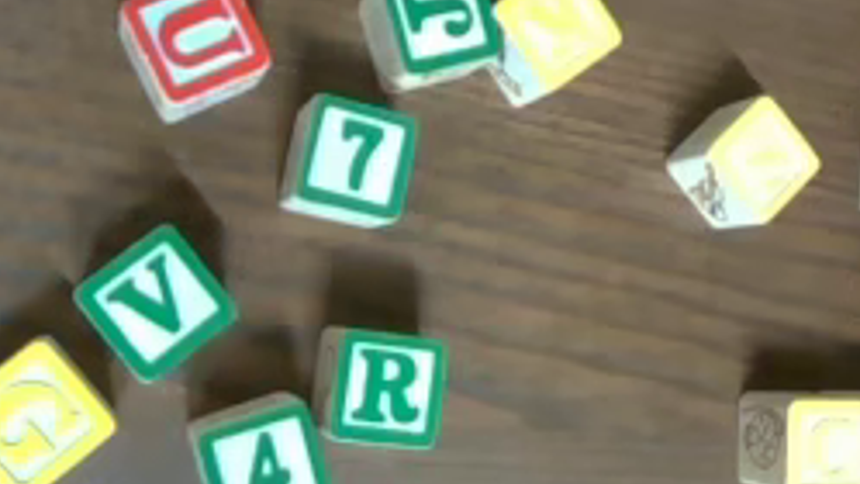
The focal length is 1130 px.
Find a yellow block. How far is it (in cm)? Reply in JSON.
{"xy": [25, 420], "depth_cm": 27.5}
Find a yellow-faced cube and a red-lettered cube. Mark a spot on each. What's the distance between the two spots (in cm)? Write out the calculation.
Yellow-faced cube: at (561, 36), depth ≈ 33.0 cm
Red-lettered cube: at (195, 39), depth ≈ 29.5 cm
Difference across the image ≈ 9.8 cm
Depth difference = 33.0 - 29.5 = 3.5 cm
Straight-line distance = √(difference across the image² + depth difference²) = √(9.8² + 3.5²) = 10.4 cm
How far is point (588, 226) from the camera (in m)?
0.362
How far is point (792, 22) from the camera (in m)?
0.392
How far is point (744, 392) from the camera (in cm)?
37.8
